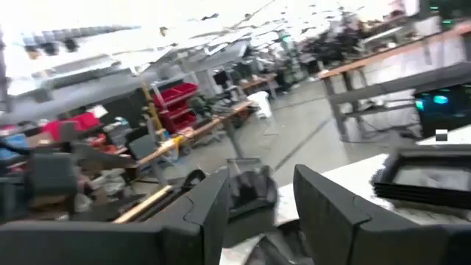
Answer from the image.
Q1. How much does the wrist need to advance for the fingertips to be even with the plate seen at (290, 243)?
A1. That'd be 6 cm.

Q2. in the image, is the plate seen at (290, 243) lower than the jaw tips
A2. Yes.

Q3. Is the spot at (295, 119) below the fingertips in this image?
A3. No.

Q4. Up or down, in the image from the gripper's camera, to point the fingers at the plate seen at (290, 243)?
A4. Down, as the camera sees it.

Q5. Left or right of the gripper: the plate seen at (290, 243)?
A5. Right, I think.

